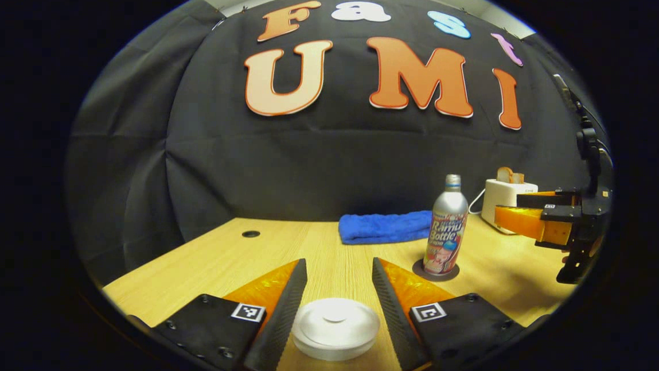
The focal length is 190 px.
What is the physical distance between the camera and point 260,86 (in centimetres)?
51.7

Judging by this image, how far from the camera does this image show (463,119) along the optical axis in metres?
0.444

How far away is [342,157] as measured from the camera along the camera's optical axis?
21.65 inches

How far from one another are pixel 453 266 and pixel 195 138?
2.796ft

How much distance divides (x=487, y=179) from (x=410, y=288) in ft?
2.146

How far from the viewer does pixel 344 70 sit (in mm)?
472

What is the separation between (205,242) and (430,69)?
2.972 feet

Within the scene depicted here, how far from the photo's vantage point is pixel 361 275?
0.288m

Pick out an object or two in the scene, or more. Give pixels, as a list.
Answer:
- lidded white teacup (335, 327)

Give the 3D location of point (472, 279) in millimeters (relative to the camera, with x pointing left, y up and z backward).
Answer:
(-239, -182, -197)

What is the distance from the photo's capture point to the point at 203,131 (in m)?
0.536

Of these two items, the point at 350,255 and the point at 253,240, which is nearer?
the point at 350,255

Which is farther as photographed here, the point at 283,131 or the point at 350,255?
the point at 283,131

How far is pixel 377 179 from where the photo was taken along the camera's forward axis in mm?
554

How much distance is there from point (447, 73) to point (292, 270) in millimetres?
705

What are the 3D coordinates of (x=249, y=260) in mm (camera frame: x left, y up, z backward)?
(175, -183, -341)

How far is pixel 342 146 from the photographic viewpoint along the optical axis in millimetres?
540
